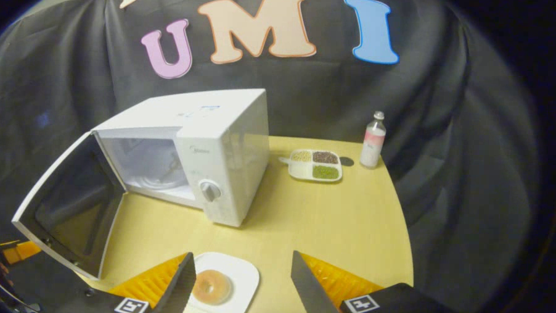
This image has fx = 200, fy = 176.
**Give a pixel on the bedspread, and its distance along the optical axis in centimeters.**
Not in view

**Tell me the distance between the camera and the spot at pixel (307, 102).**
~66.6 cm

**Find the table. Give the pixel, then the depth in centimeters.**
(341, 225), 39.4 cm

